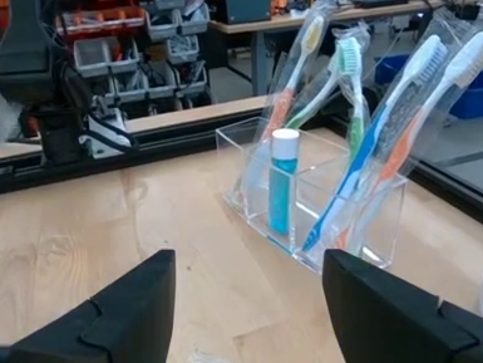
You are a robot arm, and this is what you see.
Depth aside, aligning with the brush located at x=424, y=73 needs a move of 14 cm to the right and 4 cm up.
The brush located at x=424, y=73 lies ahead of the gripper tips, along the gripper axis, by 19 cm.
